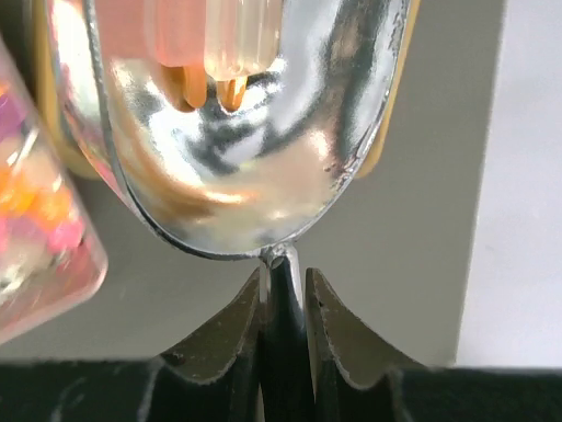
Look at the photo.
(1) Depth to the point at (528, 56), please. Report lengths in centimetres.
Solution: 37.1 cm
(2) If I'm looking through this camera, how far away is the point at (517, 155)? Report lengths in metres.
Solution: 0.412 m
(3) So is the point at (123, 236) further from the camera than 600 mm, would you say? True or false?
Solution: false
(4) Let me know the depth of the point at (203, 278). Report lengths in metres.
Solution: 0.291 m
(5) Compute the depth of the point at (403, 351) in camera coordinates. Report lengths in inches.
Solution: 19.4 in
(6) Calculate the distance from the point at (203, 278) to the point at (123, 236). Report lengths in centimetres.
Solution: 6.5 cm
